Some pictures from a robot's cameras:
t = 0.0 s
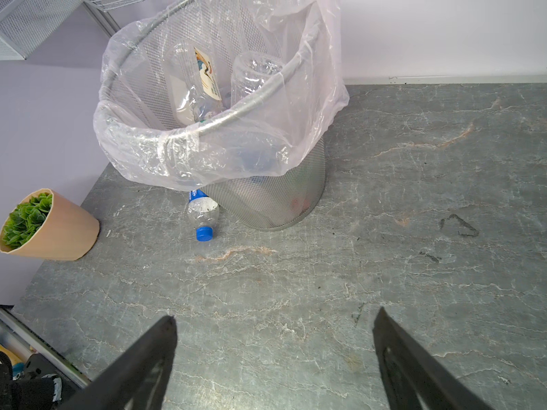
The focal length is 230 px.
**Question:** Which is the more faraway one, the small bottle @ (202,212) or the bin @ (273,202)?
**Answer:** small bottle

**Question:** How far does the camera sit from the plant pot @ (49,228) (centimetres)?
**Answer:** 46.9

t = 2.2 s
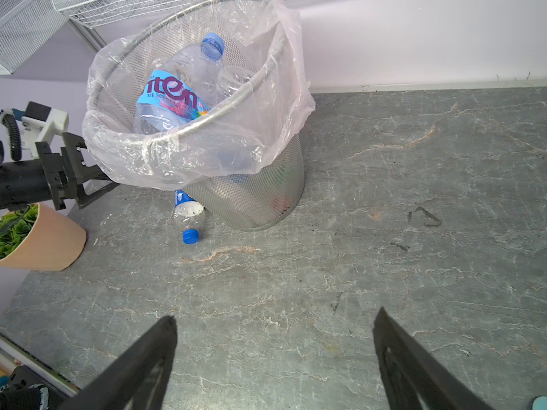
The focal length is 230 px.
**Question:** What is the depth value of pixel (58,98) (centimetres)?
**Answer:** 63.4

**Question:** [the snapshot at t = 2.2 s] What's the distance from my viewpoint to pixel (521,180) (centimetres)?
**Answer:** 37.1

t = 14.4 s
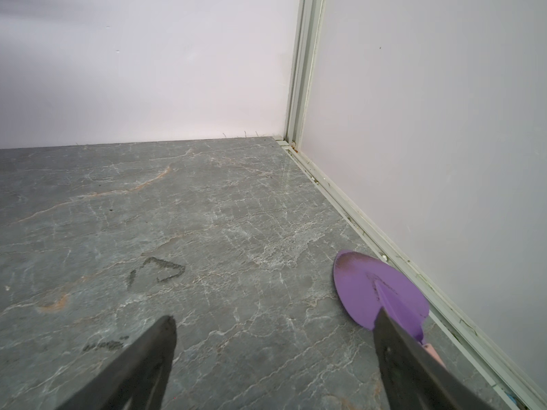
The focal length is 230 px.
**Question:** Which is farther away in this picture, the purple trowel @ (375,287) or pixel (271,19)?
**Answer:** pixel (271,19)

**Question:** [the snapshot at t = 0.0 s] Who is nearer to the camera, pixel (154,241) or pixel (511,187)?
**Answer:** pixel (511,187)

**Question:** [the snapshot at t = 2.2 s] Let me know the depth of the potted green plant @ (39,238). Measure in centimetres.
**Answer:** 47.7

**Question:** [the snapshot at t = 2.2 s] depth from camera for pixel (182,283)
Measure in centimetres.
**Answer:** 45.6

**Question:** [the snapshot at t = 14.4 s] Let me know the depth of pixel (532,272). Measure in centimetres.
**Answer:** 20.2

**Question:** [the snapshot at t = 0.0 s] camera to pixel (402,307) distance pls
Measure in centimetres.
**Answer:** 33.2

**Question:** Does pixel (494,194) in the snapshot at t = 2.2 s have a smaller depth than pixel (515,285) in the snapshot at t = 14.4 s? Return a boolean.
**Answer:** False

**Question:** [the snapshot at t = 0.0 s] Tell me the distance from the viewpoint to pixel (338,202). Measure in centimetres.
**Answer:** 42.5

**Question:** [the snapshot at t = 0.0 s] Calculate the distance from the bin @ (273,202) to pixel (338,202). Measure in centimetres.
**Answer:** 14.7

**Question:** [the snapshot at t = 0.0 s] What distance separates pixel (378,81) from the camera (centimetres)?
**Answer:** 52.1

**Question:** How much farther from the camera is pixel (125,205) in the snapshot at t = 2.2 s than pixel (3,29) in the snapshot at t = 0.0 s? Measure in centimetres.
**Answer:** 20.9

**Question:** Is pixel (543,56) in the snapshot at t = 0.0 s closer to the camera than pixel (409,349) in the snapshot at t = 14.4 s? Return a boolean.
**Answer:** False

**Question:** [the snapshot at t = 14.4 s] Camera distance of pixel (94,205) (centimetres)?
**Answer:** 28.5

